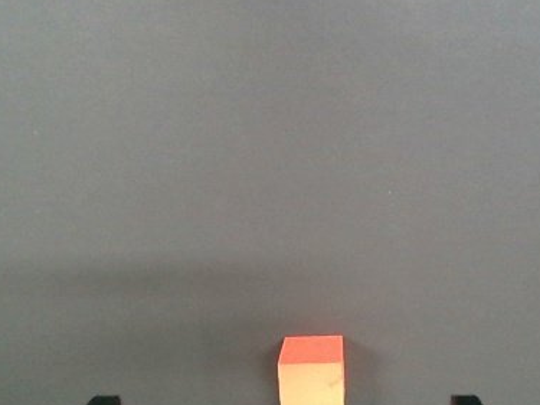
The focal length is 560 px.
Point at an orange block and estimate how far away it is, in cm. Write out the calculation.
Pixel: (310, 368)
Edge pixels: (278, 379), (344, 379)
Size in pixels = 344 - 278 = 66 px
Real size: about 6.3 cm
Depth = focal length * real size / size in pixels = 560 * 6.3 / 66 = 53.5 cm
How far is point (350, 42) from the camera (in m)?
0.52
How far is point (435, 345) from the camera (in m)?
0.57
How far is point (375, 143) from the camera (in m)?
0.54
